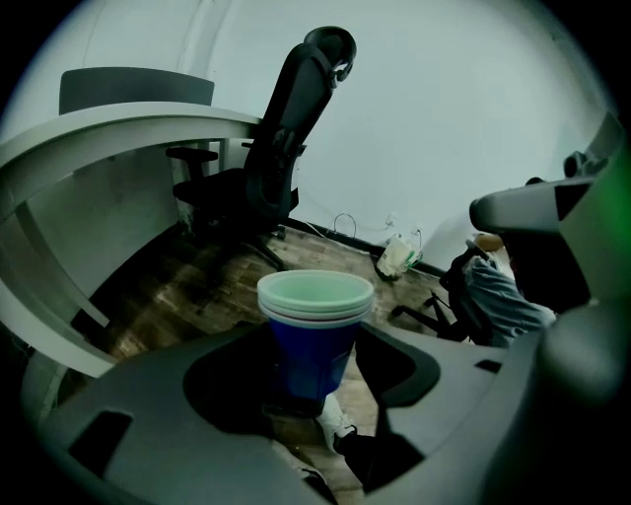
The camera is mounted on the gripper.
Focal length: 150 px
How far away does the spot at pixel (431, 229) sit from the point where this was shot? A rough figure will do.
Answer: 109 cm.
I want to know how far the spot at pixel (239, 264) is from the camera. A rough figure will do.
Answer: 86 cm.
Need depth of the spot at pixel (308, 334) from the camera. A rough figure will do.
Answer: 6 cm.
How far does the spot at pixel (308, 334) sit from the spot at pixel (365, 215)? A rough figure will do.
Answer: 120 cm.
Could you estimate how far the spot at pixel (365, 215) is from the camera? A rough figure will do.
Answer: 114 cm.
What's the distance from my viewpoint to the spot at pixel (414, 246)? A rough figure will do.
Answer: 100 cm.
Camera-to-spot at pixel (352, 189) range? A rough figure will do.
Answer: 103 cm.
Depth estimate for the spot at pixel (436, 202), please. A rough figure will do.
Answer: 96 cm.
